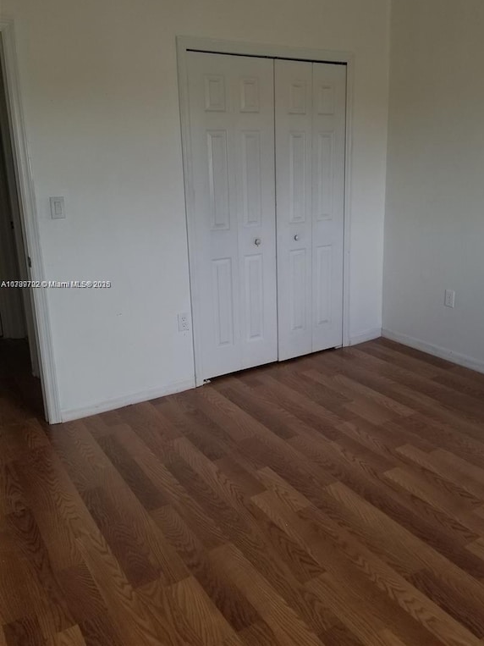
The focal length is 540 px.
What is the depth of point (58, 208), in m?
2.782
